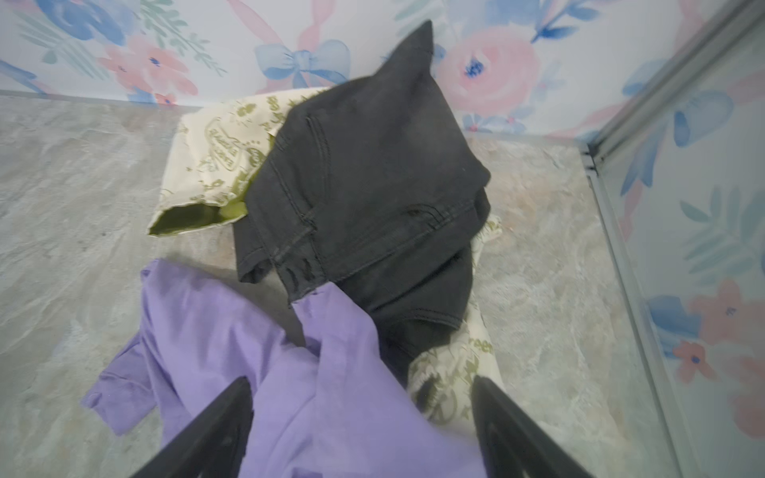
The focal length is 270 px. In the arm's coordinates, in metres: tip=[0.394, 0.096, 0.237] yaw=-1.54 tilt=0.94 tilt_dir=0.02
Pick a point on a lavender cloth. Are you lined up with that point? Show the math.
Lavender cloth: at (338, 422)
Going straight down, the gripper lands at: (358, 387)
Error right in the picture ≈ -0.012 m
Error up in the picture ≈ -0.018 m
Picture right, in the arm's axes = (cos(yaw), sin(yaw)) = (cos(-1.54), sin(-1.54)) = (0.031, -1.000)
Picture up, in the arm's axes = (-sin(yaw), cos(yaw)) = (1.000, 0.031)
Move = error right × picture right + error up × picture up = -0.012 × (0.031, -1.000) + (-0.018) × (1.000, 0.031) = (-0.018, 0.011) m
Target = tip + move = (0.394, 0.096) + (-0.018, 0.011) = (0.376, 0.107) m
Distance to move = √((-0.018)² + 0.011²) = 0.021 m
Lined up (within 0.02 m)? 0.021 ≥ 0.02, so no
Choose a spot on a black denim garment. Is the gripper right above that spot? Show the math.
Black denim garment: at (367, 203)
Going straight down, the gripper lands at: (358, 387)
Error right in the picture ≈ 0.009 m
Error up in the picture ≈ 0.147 m
Picture right, in the arm's axes = (cos(yaw), sin(yaw)) = (cos(-1.54), sin(-1.54)) = (0.031, -1.000)
Picture up, in the arm's axes = (-sin(yaw), cos(yaw)) = (1.000, 0.031)
Move = error right × picture right + error up × picture up = 0.009 × (0.031, -1.000) + 0.147 × (1.000, 0.031) = (0.147, -0.004) m
Target = tip + move = (0.394, 0.096) + (0.147, -0.004) = (0.541, 0.092) m
Distance to move = √(0.147² + (-0.004)²) = 0.147 m
Lined up (within 0.02 m)? 0.147 ≥ 0.02, so no
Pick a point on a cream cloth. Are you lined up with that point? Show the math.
Cream cloth: at (224, 136)
Going straight down, the gripper lands at: (358, 387)
Error right in the picture ≈ -0.170 m
Error up in the picture ≈ 0.266 m
Picture right, in the arm's axes = (cos(yaw), sin(yaw)) = (cos(-1.54), sin(-1.54)) = (0.031, -1.000)
Picture up, in the arm's axes = (-sin(yaw), cos(yaw)) = (1.000, 0.031)
Move = error right × picture right + error up × picture up = -0.170 × (0.031, -1.000) + 0.266 × (1.000, 0.031) = (0.261, 0.178) m
Target = tip + move = (0.394, 0.096) + (0.261, 0.178) = (0.655, 0.274) m
Distance to move = √(0.261² + 0.178²) = 0.316 m
Lined up (within 0.02 m)? 0.316 ≥ 0.02, so no
